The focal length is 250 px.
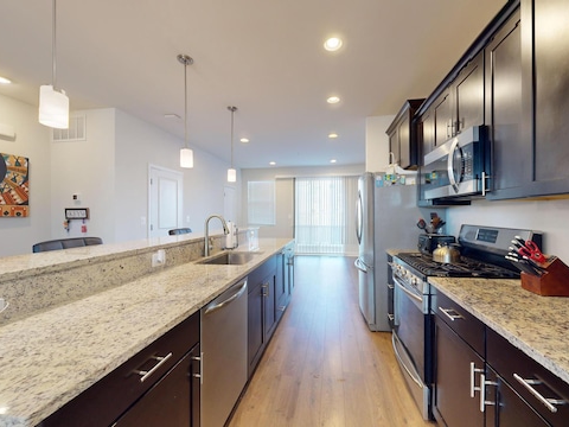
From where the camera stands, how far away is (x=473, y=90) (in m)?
1.53

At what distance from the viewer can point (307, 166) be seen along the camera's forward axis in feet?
23.9

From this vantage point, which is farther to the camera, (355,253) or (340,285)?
(355,253)

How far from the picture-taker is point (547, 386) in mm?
682

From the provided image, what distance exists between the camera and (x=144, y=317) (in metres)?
0.98

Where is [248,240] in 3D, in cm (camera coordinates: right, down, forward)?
(-51, 39, 372)

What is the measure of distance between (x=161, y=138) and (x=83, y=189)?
4.60 feet

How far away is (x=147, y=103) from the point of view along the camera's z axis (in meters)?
3.36

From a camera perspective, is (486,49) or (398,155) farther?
(398,155)

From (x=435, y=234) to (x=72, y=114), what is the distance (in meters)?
4.77

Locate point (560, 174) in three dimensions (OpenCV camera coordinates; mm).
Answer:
(1097, -153, 947)

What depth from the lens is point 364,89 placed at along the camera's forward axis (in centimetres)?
277

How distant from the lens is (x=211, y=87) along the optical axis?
281cm

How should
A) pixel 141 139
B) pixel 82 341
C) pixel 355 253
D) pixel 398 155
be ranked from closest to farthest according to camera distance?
pixel 82 341 < pixel 398 155 < pixel 141 139 < pixel 355 253

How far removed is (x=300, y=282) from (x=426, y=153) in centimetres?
316

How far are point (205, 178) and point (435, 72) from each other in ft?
15.8

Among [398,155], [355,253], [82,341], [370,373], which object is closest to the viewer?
[82,341]

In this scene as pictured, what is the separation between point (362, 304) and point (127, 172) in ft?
12.1

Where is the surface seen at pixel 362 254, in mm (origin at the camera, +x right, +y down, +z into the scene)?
(937, 487, 2969)

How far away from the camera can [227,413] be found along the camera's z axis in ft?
4.83

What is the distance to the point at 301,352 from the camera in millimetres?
2342

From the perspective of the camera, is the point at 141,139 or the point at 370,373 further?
the point at 141,139

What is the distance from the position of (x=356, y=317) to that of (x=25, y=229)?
440cm
